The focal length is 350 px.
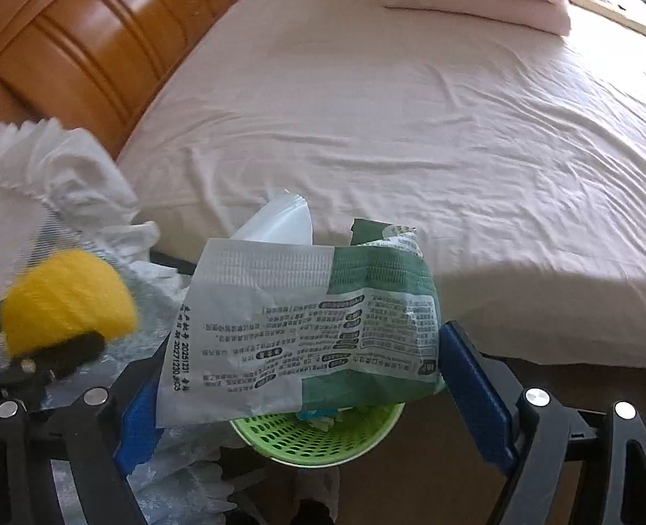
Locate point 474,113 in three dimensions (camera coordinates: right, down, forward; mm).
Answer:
(325, -309, 632)

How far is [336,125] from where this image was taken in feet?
2.18

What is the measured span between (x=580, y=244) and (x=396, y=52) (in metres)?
0.63

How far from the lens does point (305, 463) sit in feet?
1.34

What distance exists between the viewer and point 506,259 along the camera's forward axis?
1.592ft

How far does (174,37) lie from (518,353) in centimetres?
123.8

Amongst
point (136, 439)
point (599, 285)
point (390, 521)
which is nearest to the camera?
point (136, 439)

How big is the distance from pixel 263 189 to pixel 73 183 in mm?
371

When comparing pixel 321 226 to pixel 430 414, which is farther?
pixel 430 414

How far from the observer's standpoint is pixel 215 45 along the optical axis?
87.7 cm

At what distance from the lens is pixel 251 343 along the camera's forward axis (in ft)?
0.32

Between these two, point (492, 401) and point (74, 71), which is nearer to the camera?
point (492, 401)

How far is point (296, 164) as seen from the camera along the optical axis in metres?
0.63

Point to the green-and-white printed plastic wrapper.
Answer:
(306, 321)

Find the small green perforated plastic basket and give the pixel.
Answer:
(317, 435)

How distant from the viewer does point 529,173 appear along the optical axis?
1.827 ft

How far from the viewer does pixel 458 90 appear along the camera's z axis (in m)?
0.67

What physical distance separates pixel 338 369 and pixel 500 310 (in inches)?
20.03

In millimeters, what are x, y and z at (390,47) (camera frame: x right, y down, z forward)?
(181, -555, 762)
